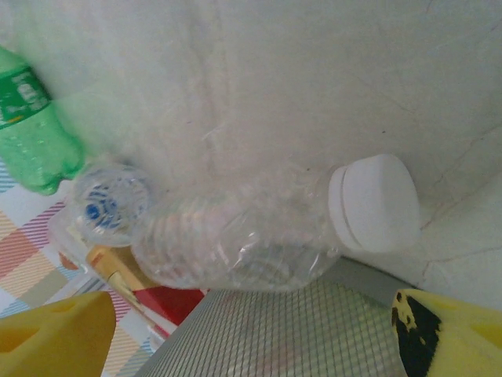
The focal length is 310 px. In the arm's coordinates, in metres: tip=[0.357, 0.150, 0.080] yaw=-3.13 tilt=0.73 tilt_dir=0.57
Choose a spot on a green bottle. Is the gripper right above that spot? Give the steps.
Green bottle: pixel (30, 126)
Where the gripper would land: (344, 182)
Offset right in the image ≈ -0.240 m
Offset up in the image ≈ -0.048 m, after correcting for the viewing angle (in raw pixels, the point is above the landing spot)
Image right, in the arm's axes = (cos(yaw), sin(yaw)) = (cos(-3.13), sin(-3.13)) = (-1.000, -0.012)
Image up, in the arm's axes = (-sin(yaw), cos(yaw)) = (0.012, -1.000)
Move = offset right × image right + offset up × image up = -0.240 × (-1.000, -0.012) + (-0.048) × (0.012, -1.000) = (0.239, 0.051) m
Goal = tip + move = (0.357, 0.150) + (0.239, 0.051) = (0.596, 0.201) m
Distance to move = √(0.239² + 0.051²) = 0.244 m
Lined up (within 0.02 m)? 0.244 ≥ 0.02, so no
